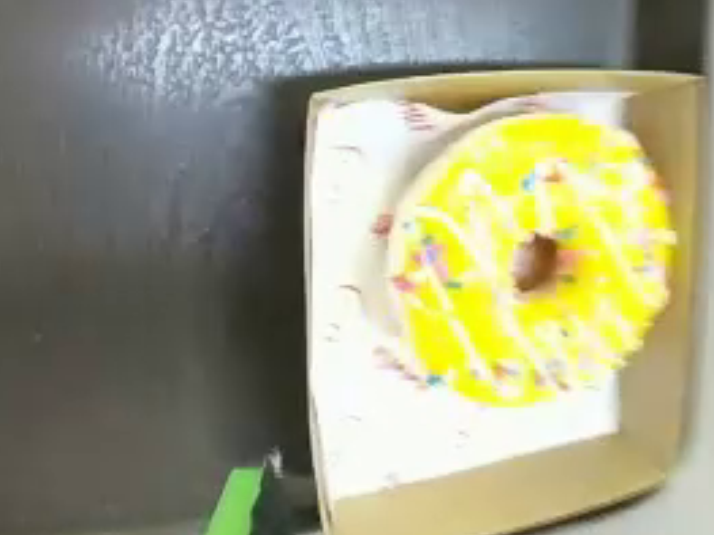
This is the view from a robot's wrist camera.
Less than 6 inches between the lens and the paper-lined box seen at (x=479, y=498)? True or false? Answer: false
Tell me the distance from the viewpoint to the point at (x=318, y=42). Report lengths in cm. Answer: Looks like 29.0 centimeters.
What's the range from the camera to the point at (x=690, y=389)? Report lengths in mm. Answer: 330 millimeters.
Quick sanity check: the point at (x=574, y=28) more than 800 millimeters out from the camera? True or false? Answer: false
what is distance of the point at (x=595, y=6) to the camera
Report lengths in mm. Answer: That's 314 millimeters.
